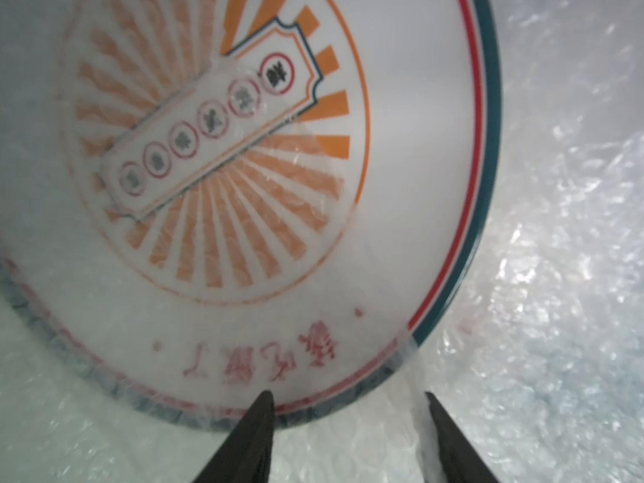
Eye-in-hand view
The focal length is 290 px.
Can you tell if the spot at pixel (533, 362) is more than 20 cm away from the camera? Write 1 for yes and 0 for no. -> 0
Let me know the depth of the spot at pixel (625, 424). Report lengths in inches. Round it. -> 4
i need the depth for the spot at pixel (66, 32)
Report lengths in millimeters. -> 99
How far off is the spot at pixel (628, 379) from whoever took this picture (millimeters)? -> 102
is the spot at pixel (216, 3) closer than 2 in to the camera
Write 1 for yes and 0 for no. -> 0
